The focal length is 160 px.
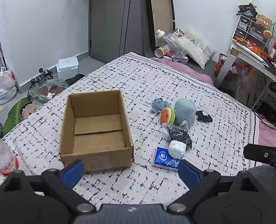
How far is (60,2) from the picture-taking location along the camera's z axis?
1.079 metres

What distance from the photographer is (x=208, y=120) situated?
51.9 cm

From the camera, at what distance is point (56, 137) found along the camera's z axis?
41.6 cm

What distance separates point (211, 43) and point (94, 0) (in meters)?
1.204

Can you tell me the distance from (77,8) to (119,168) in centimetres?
159.5

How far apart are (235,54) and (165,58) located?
43.6 cm

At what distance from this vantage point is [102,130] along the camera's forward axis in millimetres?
450

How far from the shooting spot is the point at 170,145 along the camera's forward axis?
1.265ft

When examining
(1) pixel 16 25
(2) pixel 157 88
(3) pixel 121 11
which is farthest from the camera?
(3) pixel 121 11

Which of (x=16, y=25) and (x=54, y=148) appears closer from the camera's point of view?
(x=54, y=148)

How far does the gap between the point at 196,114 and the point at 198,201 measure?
0.502 metres

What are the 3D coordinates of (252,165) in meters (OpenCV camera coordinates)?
(0.394, 0.172, 0.408)

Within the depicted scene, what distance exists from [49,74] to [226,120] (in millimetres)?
1378

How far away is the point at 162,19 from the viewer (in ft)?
3.101

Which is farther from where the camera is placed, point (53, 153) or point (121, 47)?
point (121, 47)

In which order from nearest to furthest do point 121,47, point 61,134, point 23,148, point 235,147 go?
point 61,134 → point 23,148 → point 235,147 → point 121,47

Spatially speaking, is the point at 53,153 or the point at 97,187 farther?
the point at 53,153

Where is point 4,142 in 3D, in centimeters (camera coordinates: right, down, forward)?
(-25.7, 5.4, 21.9)

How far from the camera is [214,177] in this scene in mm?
81

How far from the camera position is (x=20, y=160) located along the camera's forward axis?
1.108ft

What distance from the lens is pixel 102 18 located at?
138.6 centimetres

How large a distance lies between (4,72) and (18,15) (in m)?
0.512

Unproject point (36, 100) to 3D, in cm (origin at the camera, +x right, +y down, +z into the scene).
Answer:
(-80.5, -10.8, 107.1)
